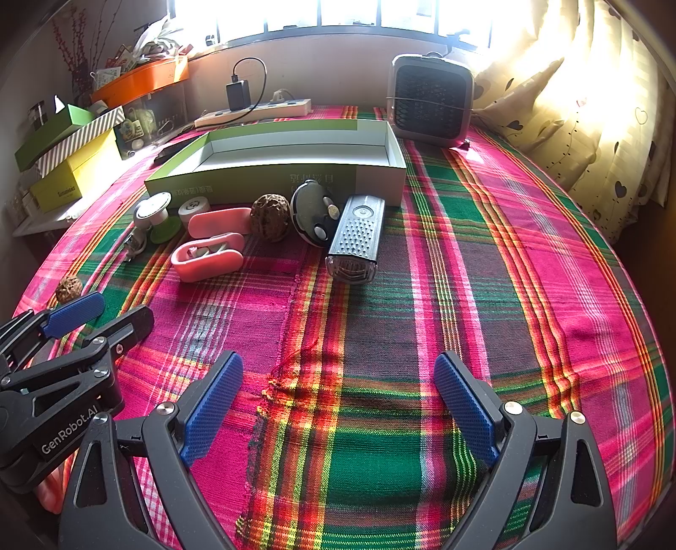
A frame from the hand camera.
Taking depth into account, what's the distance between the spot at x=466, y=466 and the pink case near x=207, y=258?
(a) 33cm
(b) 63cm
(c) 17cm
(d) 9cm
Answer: c
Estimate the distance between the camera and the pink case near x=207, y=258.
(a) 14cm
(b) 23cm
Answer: a
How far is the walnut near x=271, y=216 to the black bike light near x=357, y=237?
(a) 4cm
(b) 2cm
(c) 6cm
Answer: c
